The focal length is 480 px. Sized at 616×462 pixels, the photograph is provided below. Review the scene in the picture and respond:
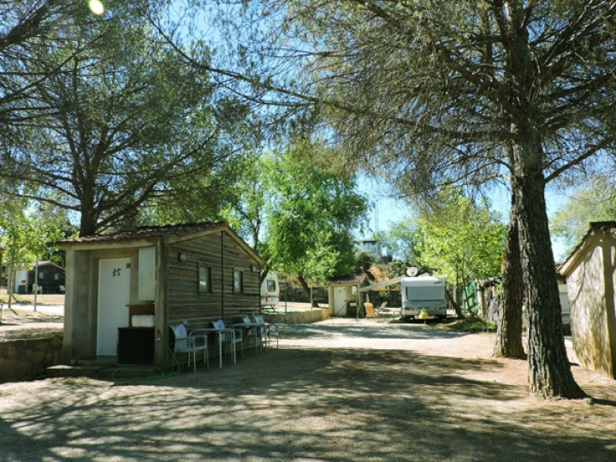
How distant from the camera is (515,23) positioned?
589 cm

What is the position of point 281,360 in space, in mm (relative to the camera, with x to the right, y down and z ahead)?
(-534, 2652, 9883)

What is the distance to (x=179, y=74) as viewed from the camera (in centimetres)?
695

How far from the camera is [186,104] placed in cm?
720

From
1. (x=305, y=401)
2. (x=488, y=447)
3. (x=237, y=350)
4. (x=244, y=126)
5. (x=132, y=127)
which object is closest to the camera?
(x=488, y=447)

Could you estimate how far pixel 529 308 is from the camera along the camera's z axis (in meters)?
6.03

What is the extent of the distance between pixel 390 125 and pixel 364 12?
1.40 m

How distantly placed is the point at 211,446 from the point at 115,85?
21.6ft

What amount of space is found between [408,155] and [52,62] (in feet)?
17.2

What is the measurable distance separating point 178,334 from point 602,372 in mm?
6940

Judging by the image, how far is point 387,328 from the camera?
20.0 m

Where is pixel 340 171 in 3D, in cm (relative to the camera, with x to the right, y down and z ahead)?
(52, -95, 768)

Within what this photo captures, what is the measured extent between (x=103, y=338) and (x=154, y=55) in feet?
18.5

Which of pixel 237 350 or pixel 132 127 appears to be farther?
pixel 237 350

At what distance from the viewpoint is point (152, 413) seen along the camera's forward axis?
216 inches

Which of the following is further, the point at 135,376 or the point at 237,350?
the point at 237,350

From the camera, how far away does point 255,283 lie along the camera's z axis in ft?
43.9

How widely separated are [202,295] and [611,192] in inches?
306

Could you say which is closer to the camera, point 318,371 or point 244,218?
point 318,371

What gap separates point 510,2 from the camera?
5359 millimetres

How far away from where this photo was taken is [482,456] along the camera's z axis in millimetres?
3877

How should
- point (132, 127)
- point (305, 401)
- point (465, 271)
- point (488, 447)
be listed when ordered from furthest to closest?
point (465, 271) → point (132, 127) → point (305, 401) → point (488, 447)

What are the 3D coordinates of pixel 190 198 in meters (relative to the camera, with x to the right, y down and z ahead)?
(-2.76, -0.77, 11.34)
